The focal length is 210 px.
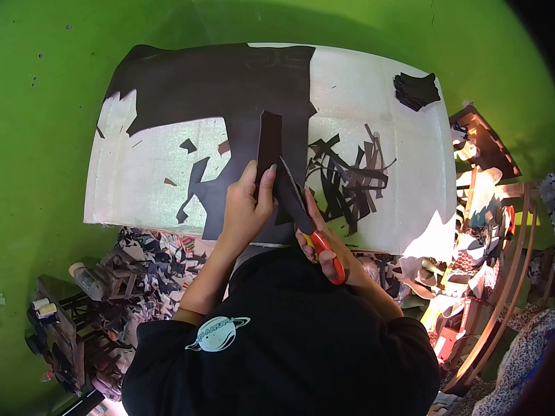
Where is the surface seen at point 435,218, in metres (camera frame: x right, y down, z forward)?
(0.456, 0.028, 0.490)

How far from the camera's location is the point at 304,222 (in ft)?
0.955

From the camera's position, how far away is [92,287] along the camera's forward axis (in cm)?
73.1

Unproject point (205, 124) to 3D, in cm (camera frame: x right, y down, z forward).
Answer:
(-18.3, -22.2, 50.9)

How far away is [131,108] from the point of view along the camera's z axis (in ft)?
1.671

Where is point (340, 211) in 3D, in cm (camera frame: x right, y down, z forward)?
(15.3, 0.7, 50.3)

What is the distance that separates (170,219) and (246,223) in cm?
33.7

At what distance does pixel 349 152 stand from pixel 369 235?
211mm

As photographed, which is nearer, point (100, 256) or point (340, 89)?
point (340, 89)

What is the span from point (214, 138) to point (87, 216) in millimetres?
512

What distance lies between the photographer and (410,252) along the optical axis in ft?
1.649

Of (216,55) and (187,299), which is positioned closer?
(187,299)

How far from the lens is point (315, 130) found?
1.656 ft

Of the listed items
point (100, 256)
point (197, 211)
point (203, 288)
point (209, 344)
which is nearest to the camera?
point (209, 344)

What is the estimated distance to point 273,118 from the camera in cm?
24.2

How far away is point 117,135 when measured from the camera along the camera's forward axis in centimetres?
51.0

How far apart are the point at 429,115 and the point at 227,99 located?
60.9cm

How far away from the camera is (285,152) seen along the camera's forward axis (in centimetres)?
50.3

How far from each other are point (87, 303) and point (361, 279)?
1.549 metres

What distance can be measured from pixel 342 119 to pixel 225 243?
0.437 metres

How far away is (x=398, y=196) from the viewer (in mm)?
501

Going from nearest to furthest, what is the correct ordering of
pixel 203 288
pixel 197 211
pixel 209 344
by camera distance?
pixel 209 344 → pixel 203 288 → pixel 197 211

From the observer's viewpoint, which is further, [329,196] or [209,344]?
[329,196]
